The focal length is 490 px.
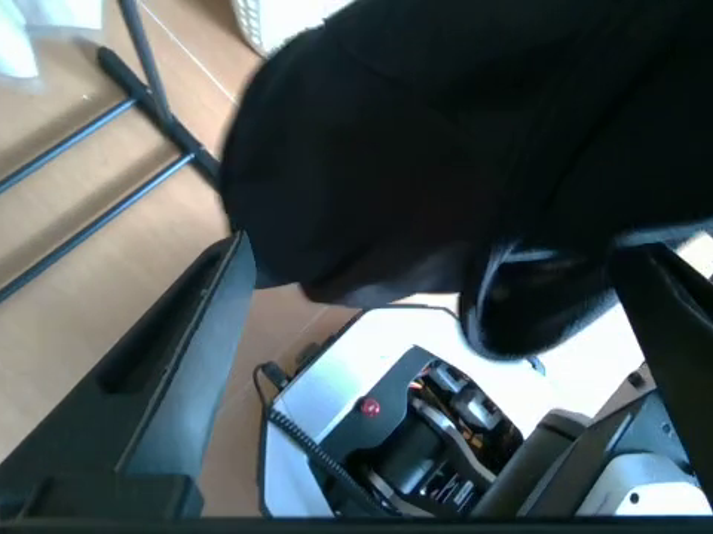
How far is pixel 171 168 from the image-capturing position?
1092 millimetres

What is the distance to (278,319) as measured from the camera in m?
1.105

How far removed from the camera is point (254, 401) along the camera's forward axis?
107.0 cm

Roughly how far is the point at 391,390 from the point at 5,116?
0.963m

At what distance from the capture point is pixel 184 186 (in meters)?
1.107

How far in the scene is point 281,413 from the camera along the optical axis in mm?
907

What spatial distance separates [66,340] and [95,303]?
0.288 feet

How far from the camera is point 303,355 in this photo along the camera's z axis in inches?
43.44

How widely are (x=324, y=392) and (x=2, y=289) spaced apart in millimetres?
651

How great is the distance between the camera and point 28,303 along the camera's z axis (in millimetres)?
1003

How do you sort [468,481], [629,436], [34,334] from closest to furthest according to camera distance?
[629,436]
[468,481]
[34,334]

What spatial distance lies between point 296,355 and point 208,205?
387 mm

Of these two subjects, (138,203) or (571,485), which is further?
(138,203)

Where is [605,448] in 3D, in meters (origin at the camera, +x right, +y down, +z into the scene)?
(0.174, 0.127, 0.323)

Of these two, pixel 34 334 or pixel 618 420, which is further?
pixel 34 334

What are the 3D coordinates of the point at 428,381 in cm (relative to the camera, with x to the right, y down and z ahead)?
(15.1, 24.0, 100.5)

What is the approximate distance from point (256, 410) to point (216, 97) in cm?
71.8

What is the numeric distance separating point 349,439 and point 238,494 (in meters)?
0.292

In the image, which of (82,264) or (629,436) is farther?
(82,264)

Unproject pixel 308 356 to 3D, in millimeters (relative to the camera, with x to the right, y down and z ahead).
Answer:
(-106, 201, 1103)

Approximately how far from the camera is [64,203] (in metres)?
1.047

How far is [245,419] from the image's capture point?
1058mm

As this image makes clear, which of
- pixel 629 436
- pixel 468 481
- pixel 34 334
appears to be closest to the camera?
pixel 629 436
